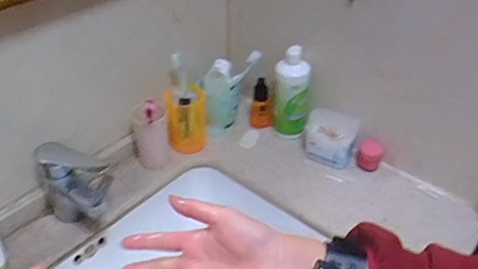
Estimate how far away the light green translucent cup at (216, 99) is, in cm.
93.2
